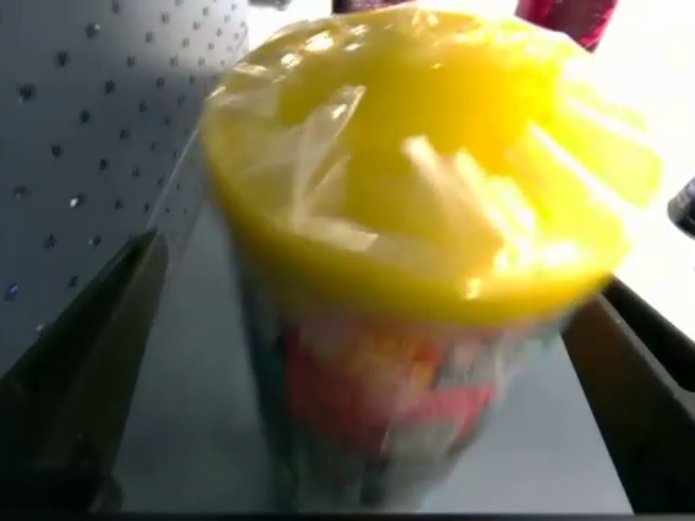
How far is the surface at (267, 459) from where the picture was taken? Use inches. That's 9.4 inches.
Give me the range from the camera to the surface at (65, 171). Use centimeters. The camera is 20.7 centimeters from the surface at (65, 171).
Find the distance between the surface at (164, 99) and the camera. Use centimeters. That's 30.5 centimeters.
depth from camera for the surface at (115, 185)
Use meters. Maybe 0.252 meters.
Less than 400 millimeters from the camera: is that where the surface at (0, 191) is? yes
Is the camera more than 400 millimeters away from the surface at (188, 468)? no
